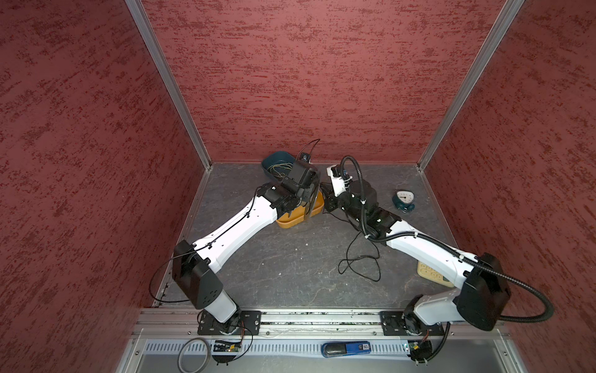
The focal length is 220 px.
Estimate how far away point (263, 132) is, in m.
1.111
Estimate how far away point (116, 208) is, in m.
0.672
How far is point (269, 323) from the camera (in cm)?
77.3
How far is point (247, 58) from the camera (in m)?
0.841
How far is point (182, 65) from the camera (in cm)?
87.5
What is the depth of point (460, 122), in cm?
97.8
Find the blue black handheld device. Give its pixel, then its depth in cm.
(328, 349), 66.7 cm
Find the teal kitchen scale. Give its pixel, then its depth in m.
(403, 200), 1.038 m
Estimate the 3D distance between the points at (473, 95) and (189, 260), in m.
1.138
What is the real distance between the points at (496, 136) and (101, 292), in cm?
134.2
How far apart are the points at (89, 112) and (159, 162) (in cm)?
30.5
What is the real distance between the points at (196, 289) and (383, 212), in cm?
47.3
